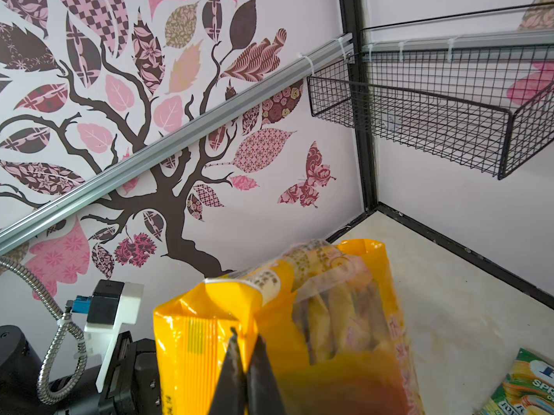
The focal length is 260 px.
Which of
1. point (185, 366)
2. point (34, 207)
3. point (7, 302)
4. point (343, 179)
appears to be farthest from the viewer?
point (343, 179)

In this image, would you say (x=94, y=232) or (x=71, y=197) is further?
(x=94, y=232)

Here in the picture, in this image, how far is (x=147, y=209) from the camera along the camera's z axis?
20.97 inches

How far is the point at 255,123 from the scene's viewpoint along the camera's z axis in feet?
1.902

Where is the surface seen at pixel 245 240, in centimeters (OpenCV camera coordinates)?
(-9.0, 8.3, 70.4)

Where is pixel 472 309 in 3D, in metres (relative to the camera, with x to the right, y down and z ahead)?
(0.373, 0.184, 0.567)

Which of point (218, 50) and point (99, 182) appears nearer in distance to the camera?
point (99, 182)

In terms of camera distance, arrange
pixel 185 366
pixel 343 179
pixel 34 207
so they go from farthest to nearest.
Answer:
pixel 343 179 → pixel 34 207 → pixel 185 366

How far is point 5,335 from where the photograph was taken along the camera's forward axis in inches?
8.50

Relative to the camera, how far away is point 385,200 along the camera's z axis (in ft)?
2.729

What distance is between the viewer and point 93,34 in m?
0.374

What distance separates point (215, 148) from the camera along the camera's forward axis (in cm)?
55.5

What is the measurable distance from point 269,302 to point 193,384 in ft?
0.121

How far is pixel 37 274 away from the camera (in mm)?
471

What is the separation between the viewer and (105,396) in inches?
9.14

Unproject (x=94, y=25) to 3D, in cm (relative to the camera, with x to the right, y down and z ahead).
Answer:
(-28.8, -26.9, 37.0)

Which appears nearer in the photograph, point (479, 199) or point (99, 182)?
point (99, 182)

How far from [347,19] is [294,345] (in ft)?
2.108

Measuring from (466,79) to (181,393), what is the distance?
1.961ft

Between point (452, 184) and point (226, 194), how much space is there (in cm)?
50.5

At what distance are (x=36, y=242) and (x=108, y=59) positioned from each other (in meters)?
0.348

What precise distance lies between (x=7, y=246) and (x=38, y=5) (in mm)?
365

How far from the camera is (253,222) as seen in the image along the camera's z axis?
691 mm
